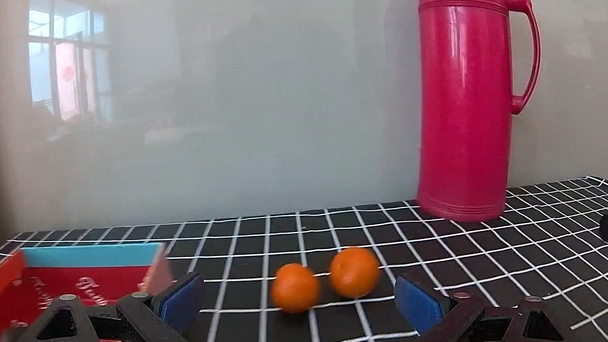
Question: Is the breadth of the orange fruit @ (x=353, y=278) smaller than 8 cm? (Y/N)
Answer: Y

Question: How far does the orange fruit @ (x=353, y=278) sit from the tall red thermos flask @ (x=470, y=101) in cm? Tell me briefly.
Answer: Looks like 26.4 cm.

